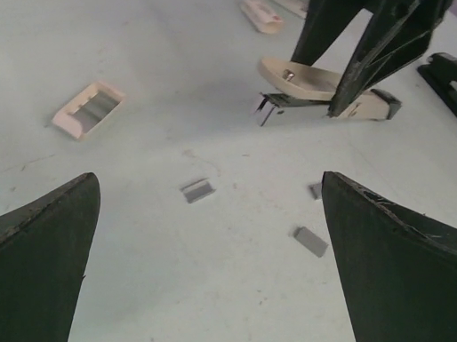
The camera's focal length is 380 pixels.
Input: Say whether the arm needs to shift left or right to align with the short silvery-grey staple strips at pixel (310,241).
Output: Right.
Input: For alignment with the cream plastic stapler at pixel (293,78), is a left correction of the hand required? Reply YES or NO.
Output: NO.
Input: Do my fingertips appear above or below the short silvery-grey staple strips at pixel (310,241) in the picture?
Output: Above.
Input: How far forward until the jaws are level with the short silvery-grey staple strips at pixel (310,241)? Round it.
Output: 6 centimeters.
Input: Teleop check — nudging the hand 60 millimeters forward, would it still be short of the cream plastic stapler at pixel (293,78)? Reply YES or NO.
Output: YES.
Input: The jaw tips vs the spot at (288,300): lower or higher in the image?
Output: Higher.
